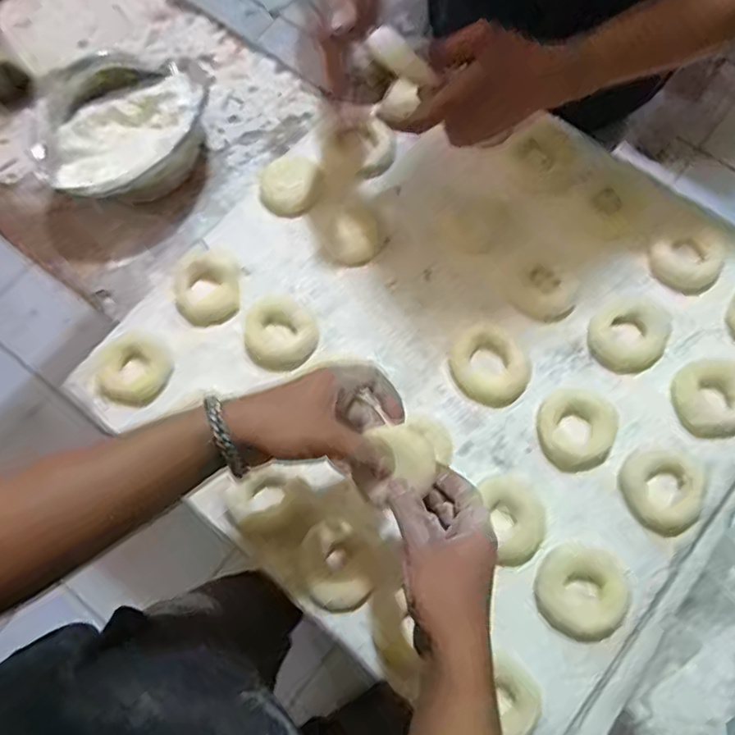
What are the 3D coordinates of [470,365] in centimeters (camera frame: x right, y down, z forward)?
(10.4, -0.2, 62.7)

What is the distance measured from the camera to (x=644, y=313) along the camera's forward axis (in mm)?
633

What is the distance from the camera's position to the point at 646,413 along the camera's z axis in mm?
604

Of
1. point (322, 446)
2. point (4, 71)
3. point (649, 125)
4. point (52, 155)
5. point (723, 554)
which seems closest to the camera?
point (322, 446)

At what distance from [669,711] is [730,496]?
0.211 meters

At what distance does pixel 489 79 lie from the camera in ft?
1.722

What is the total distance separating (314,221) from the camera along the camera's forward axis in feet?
2.272

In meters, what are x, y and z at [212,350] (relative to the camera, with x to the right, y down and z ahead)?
(-0.164, -0.018, 0.659)

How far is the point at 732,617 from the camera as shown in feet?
1.955

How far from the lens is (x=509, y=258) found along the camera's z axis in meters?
0.661

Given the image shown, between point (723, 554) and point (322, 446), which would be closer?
point (322, 446)

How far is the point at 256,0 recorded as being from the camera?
81.87 inches

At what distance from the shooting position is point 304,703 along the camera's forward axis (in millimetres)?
1301

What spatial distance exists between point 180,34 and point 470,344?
0.612 meters

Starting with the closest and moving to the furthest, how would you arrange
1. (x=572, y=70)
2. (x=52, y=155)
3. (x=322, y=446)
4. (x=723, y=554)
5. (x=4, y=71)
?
(x=322, y=446), (x=572, y=70), (x=723, y=554), (x=52, y=155), (x=4, y=71)

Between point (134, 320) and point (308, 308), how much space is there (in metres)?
0.190

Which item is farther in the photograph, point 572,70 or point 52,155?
point 52,155

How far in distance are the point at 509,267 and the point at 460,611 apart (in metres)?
0.364

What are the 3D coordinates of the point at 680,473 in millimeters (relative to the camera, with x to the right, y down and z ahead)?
(291, 99, 580)

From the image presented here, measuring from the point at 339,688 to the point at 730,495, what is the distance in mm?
962

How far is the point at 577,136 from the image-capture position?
69.9 cm

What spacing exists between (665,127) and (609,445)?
132.1cm

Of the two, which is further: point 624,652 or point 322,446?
point 624,652
